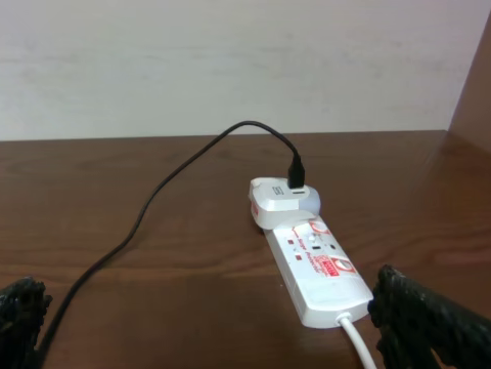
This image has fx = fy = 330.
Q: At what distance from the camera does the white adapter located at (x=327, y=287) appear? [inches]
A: about 11.1 in
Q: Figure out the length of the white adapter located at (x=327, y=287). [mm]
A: about 156 mm
